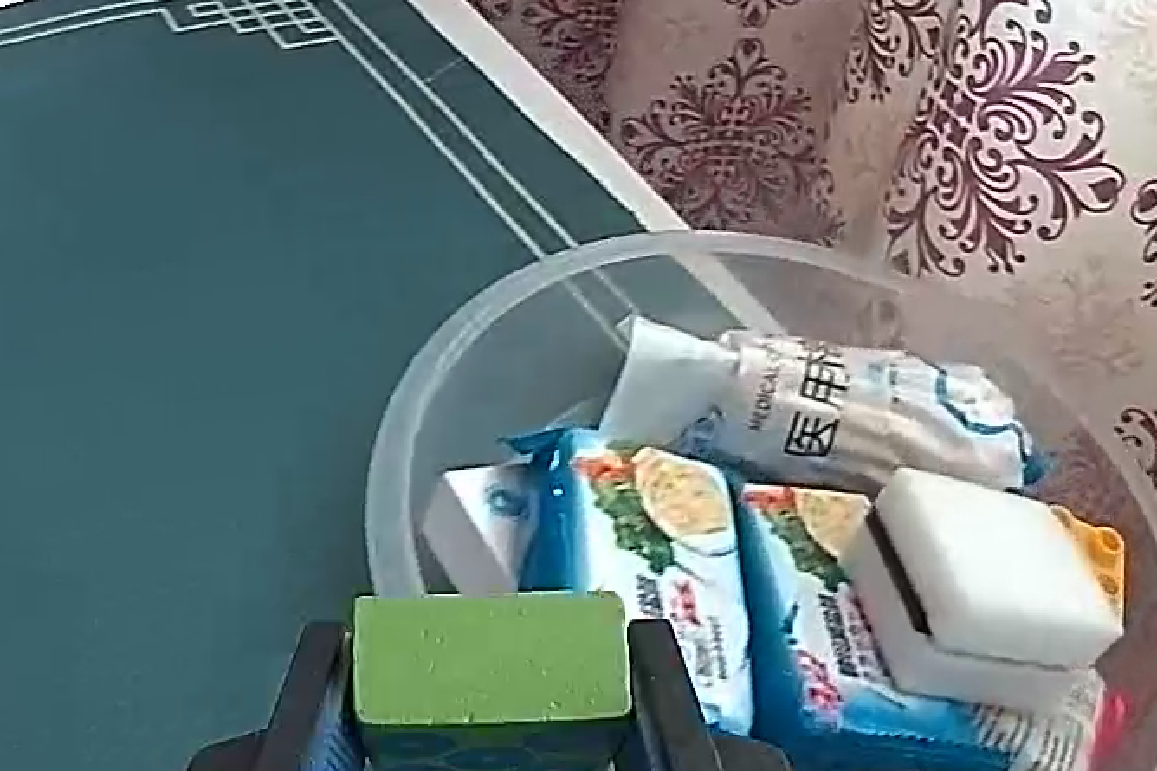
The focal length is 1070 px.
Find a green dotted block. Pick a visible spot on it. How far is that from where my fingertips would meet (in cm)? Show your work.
Where the fingertips would meet: pixel (497, 652), depth: about 13.1 cm
Green dotted block: pixel (494, 709), depth: about 10.4 cm
Ahead = object depth - fingertip depth = 10.4 - 13.1 = -2.7 cm
Right of the fingertips: about 0.0 cm
Down from the fingertips: about -0.1 cm
Straight-line distance = sqrt(ahead^2 + right^2 + down^2) = sqrt((-2.7)^2 + 0.0^2 + (-0.1)^2) = 2.7 cm
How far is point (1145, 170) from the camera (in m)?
0.333
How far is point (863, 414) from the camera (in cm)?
26.9
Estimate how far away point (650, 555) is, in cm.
21.2
